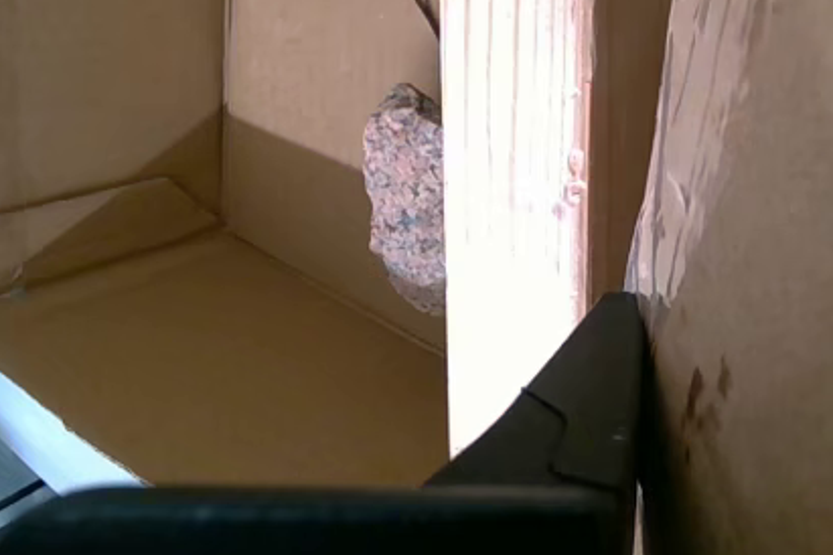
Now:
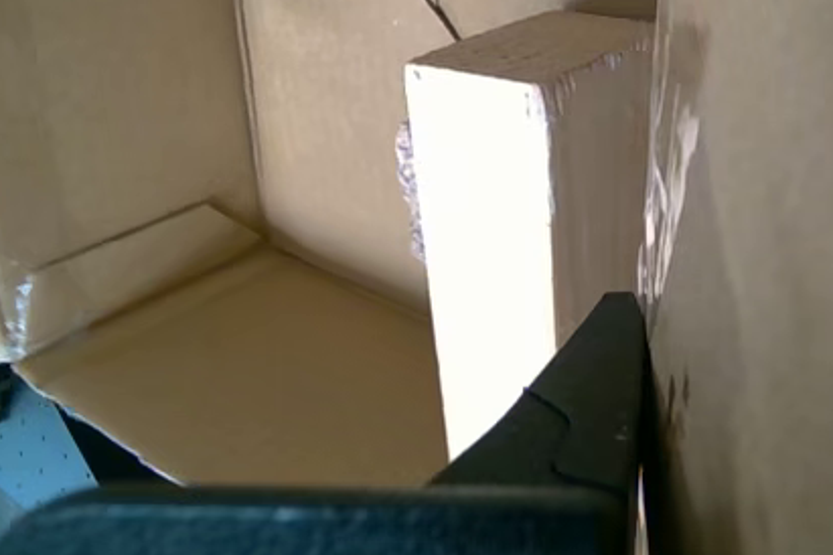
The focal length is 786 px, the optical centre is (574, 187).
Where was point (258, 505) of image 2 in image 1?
on the gripper
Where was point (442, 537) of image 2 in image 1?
on the gripper
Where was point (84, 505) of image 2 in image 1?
on the gripper
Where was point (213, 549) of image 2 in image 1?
on the gripper
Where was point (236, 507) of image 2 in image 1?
on the gripper
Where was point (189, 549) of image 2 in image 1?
on the gripper
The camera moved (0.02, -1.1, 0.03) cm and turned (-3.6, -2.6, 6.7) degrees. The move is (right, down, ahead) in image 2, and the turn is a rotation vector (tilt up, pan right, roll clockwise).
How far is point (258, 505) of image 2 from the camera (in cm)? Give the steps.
In image 1: it moves with the camera, so can't triangulate
Estimated depth ≈ 3.3 cm
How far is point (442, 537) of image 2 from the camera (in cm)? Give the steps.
In image 1: it moves with the camera, so can't triangulate
Estimated depth ≈ 3.3 cm
